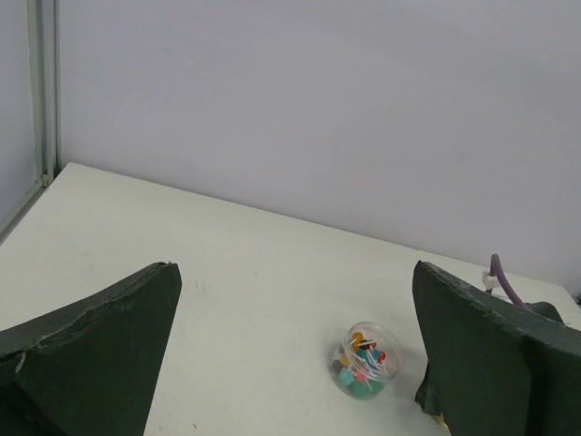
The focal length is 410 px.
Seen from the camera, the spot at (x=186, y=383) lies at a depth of 47.3 cm.
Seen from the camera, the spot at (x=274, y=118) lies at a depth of 69.5 cm.
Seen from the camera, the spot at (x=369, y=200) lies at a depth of 79.5 cm.
